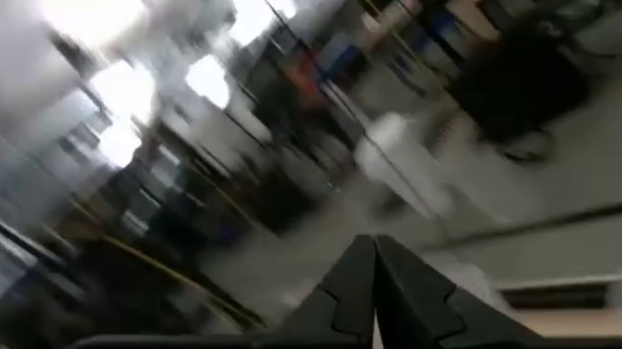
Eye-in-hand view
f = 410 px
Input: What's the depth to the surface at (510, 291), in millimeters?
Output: Around 459 millimeters.
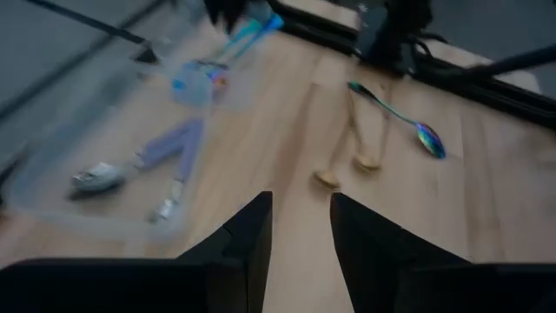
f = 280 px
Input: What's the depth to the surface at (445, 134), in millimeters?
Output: Around 482 millimeters.
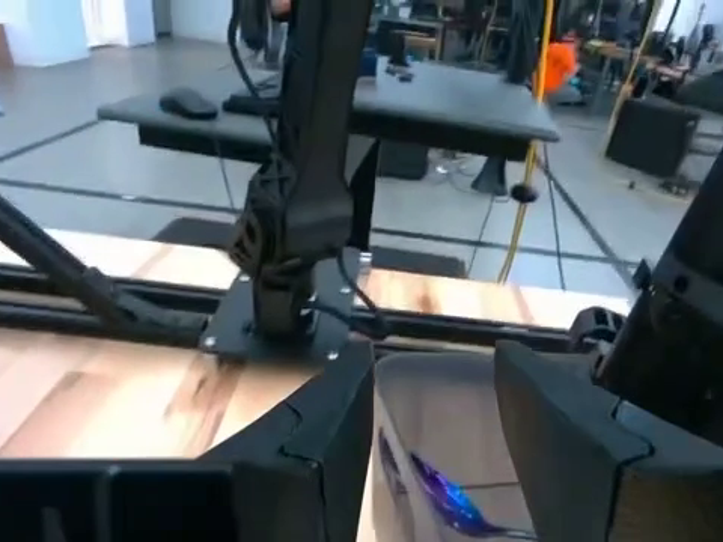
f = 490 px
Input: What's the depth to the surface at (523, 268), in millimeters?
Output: Around 2426 millimeters.
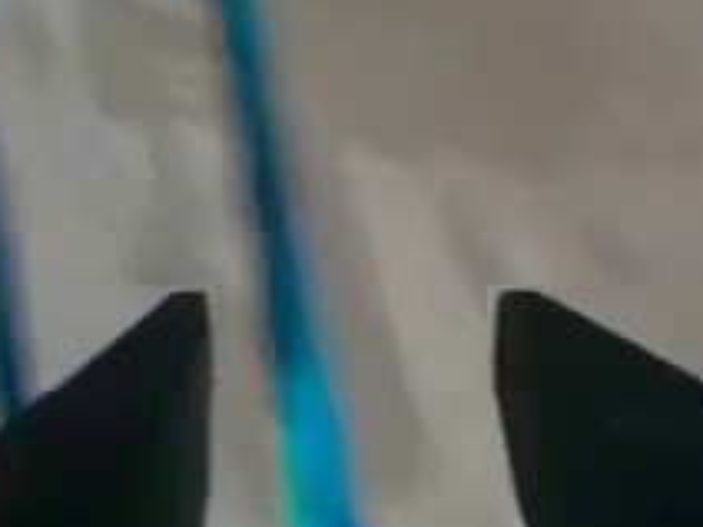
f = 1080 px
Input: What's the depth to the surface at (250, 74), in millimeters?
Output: Around 163 millimeters.
